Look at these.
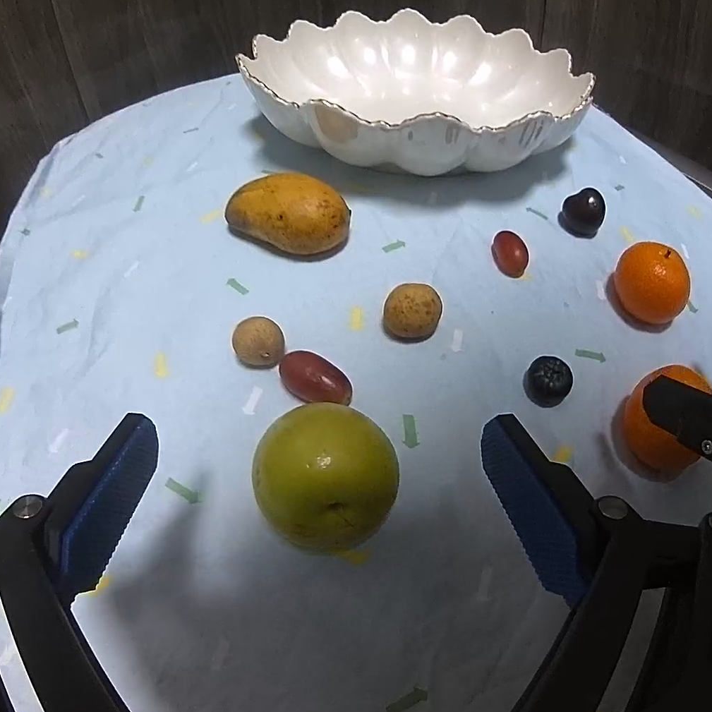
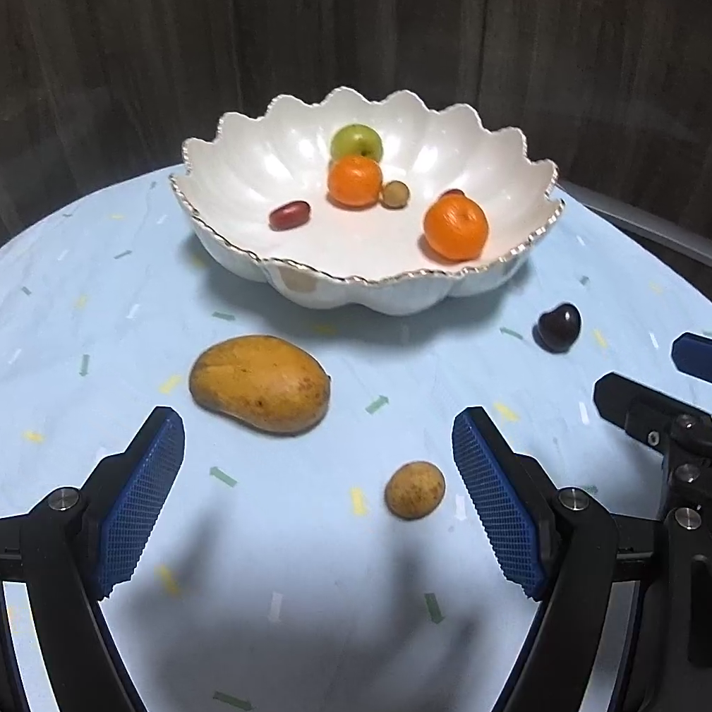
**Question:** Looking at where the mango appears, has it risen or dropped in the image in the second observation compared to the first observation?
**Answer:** Dropped.

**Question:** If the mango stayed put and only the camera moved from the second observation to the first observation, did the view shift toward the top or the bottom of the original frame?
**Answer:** The bottom.

